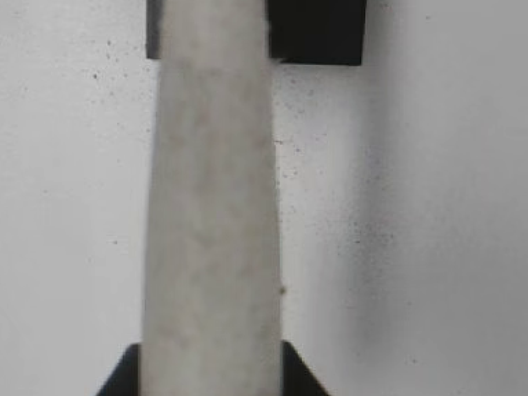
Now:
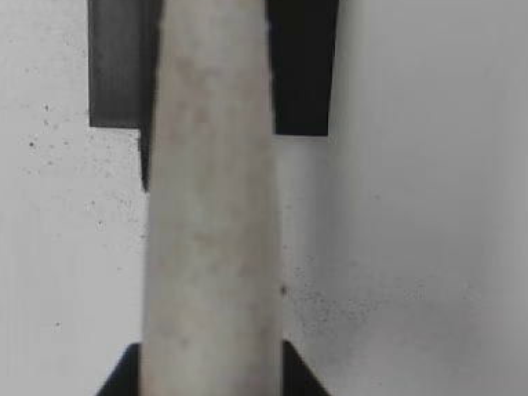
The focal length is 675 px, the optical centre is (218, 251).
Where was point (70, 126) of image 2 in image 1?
[129, 59]
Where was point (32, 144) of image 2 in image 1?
[96, 76]
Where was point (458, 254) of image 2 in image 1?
[484, 179]
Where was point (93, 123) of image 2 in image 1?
[149, 55]
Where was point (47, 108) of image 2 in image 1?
[109, 43]
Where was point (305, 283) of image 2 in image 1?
[339, 206]
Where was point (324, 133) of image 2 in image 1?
[358, 63]
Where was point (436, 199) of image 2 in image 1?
[463, 126]
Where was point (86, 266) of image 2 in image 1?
[140, 189]
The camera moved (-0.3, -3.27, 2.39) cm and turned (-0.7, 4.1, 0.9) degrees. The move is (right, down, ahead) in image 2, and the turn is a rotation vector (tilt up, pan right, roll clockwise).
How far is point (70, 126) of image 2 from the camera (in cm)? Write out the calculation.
In image 1: (129, 59)
Lens distortion: small
With the camera's turn undone = (129, 59) rotated by (0.7, -4.1, -0.9) degrees = (76, 49)
Parallax in y = 49 − 126 = -77 px
Pixels from centre = 49 − 251 = -202 px
Depth = (focal length × move down − pixels from centre × move ahead) ÷ parallax = (675 × (-3.27) − (-202) × 2.39) ÷ (-77) = (-2207.25 − (-482.78)) ÷ (-77) = -1724.47 ÷ (-77) = 22.4 cm
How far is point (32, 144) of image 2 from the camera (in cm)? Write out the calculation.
In image 1: (96, 76)
Lens distortion: small
With the camera's turn undone = (96, 76) rotated by (0.7, -4.1, -0.9) degrees = (42, 67)
Parallax in y = 67 − 144 = -77 px
Pixels from centre = 67 − 251 = -184 px
Depth = (focal length × move down − pixels from centre × move ahead) ÷ parallax = (675 × (-3.27) − (-184) × 2.39) ÷ (-77) = (-2207.25 − (-439.76)) ÷ (-77) = -1767.49 ÷ (-77) = 23.0 cm
